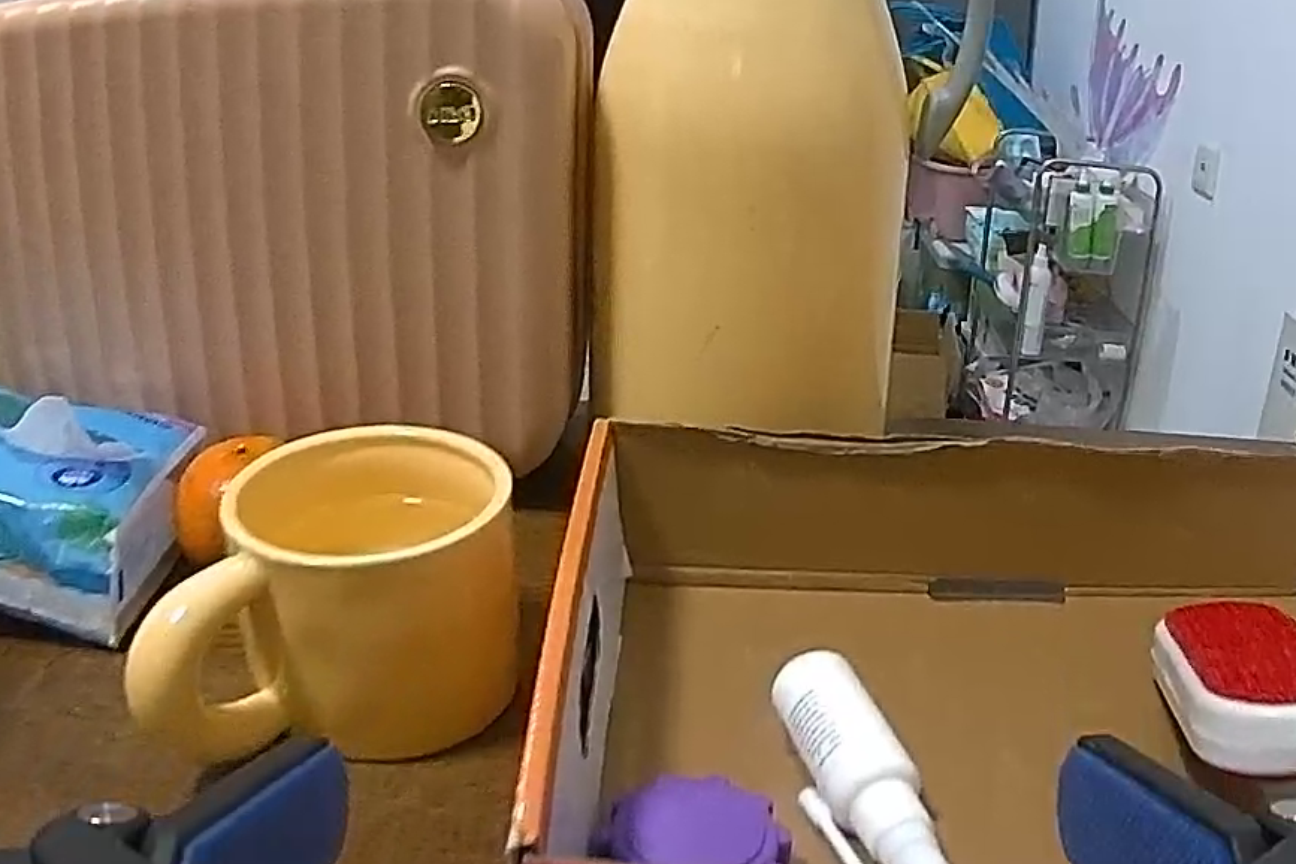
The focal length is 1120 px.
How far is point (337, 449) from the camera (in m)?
0.380
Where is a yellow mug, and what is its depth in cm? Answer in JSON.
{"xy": [365, 610], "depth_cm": 31.3}
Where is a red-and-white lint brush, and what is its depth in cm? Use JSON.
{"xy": [1284, 691], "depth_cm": 28.6}
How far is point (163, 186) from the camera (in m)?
0.419
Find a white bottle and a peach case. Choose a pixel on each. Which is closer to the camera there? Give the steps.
White bottle: pixel (843, 736), depth ≈ 32.2 cm
Peach case: pixel (260, 223), depth ≈ 42.9 cm
Comparison: 32.2 < 42.9
Closer to the camera: white bottle
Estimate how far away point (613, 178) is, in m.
0.450
